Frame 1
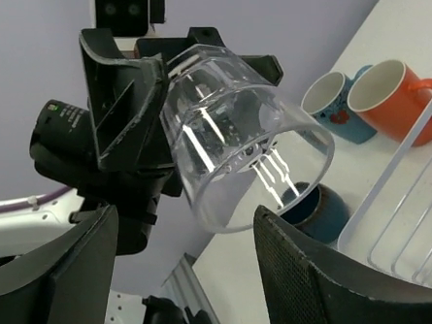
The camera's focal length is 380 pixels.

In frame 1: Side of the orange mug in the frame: right.
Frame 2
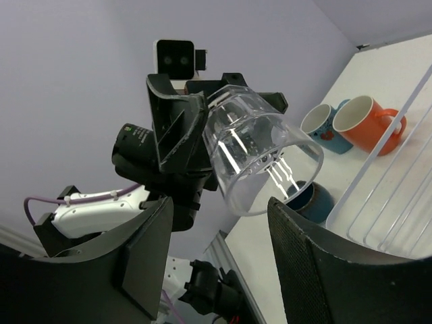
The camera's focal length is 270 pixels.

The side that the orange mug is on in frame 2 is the right.
